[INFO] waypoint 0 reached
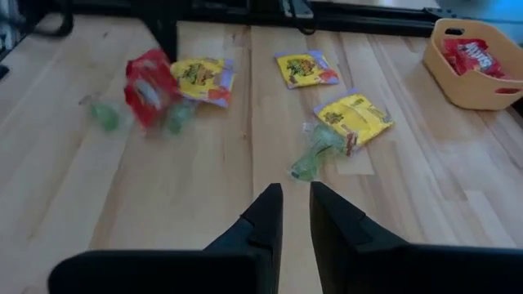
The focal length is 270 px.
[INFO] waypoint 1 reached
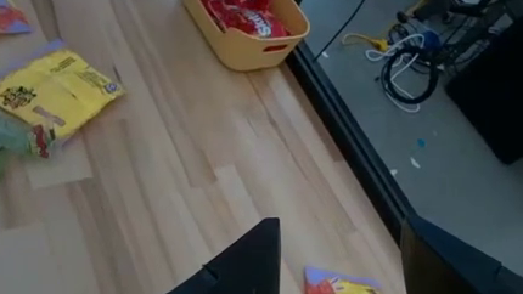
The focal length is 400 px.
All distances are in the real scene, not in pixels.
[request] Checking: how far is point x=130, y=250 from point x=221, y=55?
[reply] ~23.5 centimetres
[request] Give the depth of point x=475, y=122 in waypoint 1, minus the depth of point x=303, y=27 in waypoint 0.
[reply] 176.2 centimetres
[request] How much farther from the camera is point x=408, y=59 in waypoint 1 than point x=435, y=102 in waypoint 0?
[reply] 190.3 centimetres
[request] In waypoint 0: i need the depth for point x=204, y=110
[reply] ~32.8 centimetres
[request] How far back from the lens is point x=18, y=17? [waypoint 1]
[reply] ~37.2 centimetres
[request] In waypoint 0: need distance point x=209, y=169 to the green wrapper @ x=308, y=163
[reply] ~10.6 centimetres
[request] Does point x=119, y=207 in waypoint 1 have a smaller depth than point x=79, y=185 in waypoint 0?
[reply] No
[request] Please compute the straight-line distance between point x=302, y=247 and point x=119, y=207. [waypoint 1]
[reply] ~15.8 centimetres
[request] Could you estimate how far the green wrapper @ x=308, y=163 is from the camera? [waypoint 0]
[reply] ~28.6 centimetres
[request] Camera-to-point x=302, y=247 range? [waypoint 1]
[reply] ~35.4 centimetres
